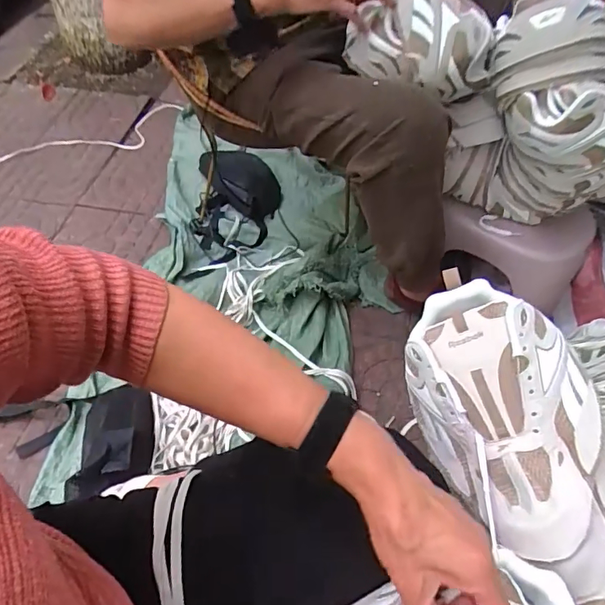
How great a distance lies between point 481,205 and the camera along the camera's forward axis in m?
0.851

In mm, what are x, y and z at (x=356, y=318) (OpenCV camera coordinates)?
(112, 33, 972)

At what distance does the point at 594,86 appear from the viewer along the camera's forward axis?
0.566 m

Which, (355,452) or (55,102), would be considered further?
(55,102)

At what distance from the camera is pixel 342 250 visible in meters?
1.008

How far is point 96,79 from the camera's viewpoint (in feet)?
4.535

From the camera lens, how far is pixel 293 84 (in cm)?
66.9

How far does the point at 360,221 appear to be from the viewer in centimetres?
104.1

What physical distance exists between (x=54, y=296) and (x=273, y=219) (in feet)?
2.894

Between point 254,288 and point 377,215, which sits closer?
point 377,215

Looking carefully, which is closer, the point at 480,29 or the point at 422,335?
the point at 422,335

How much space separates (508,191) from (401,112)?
0.332 metres

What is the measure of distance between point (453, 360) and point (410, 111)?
30.9cm

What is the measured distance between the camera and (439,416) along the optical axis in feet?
1.480

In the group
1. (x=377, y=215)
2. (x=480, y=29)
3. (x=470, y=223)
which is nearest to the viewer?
(x=480, y=29)

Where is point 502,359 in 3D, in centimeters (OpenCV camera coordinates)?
(17.4, 5.0, 41.1)

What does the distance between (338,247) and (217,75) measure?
16.35 inches

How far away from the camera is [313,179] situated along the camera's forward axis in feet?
3.961

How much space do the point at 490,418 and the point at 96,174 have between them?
1.220 metres

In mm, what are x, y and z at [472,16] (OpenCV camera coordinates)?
(207, -349, 577)

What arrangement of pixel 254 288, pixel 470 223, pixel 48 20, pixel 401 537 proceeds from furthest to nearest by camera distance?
pixel 48 20 → pixel 254 288 → pixel 470 223 → pixel 401 537

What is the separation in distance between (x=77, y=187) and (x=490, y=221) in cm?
104.9

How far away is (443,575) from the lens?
29.9 cm
